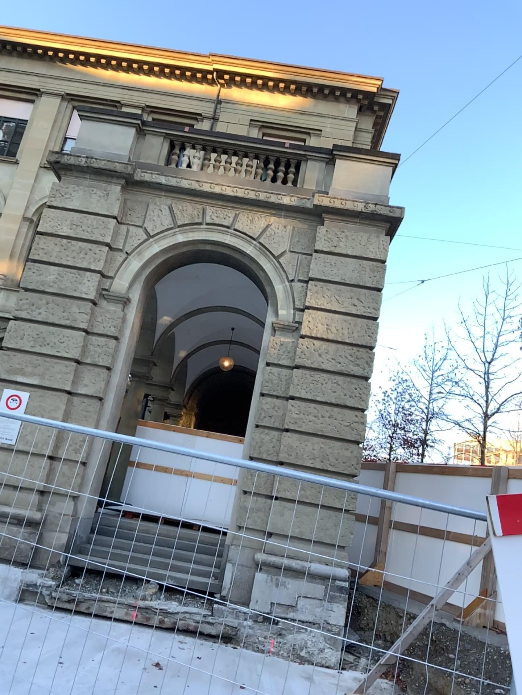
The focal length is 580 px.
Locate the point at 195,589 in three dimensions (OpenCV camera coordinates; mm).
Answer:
(-291, 1128, 2621)

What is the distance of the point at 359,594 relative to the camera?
95.6 inches

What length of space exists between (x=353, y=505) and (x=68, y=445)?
152 cm

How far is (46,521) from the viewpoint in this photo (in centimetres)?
295

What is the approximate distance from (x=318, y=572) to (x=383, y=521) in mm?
357

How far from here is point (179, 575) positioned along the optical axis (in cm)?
264

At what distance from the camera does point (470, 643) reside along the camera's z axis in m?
2.25

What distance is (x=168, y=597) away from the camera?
2.63 metres

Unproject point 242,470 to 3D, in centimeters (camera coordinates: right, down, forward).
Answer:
(-8, 61, 271)

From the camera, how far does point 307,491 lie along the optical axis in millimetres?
2580

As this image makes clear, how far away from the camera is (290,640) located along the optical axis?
246 cm

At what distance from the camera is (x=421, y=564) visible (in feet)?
7.78

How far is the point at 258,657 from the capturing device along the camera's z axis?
241cm

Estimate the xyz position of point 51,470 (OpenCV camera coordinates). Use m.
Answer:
(-1.09, 0.68, 3.02)
